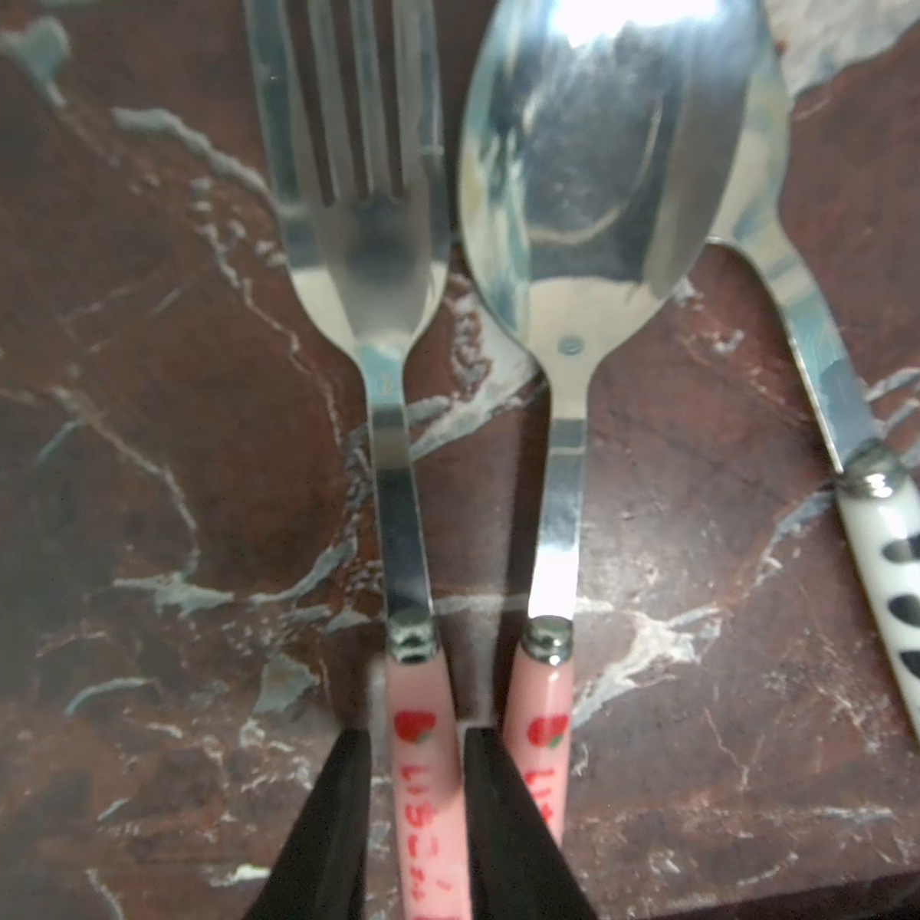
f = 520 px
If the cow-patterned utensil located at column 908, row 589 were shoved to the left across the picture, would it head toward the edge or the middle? the middle
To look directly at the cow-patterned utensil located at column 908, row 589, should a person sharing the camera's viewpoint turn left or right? right
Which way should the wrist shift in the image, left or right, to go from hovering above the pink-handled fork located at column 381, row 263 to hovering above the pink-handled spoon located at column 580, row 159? right
